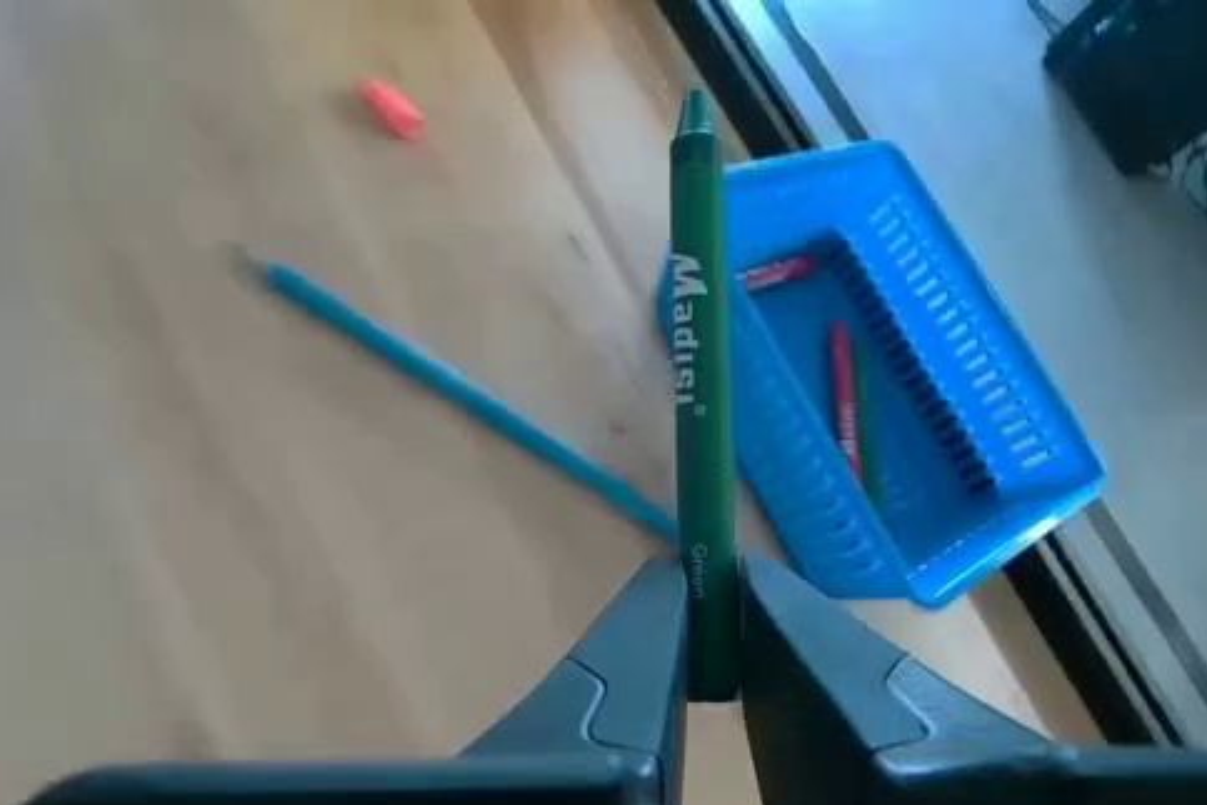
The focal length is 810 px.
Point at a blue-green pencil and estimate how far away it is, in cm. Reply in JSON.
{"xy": [466, 396], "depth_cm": 25.4}
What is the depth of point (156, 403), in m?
0.22
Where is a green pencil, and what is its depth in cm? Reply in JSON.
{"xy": [695, 376], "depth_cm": 10.1}
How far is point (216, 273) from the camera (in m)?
0.24
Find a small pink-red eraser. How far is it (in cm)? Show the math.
Pixel: (391, 108)
Edge pixels: (359, 80), (418, 138)
Apparent size = sqrt((418 - 359)^2 + (138 - 80)^2) = 83 px
True size: about 3.0 cm
Distance from the camera = focal length * true size / apparent size = 810 * 3.0 / 83 = 29.3 cm
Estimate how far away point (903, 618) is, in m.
0.30
